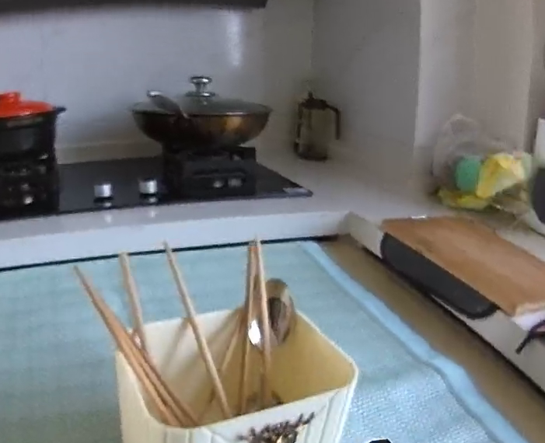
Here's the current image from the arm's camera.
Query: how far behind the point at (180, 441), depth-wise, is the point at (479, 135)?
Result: The point at (479, 135) is 78.0 cm farther back.
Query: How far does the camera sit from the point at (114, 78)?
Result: Approximately 121.8 cm.
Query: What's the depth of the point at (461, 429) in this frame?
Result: Close to 46.3 cm.
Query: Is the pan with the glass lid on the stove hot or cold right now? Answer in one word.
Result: Unknown
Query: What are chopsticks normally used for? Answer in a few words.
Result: Picking up and eating food
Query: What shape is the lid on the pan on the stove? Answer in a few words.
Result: Round and domed
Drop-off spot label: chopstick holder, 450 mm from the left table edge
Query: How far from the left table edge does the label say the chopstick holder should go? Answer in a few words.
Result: 450 mm
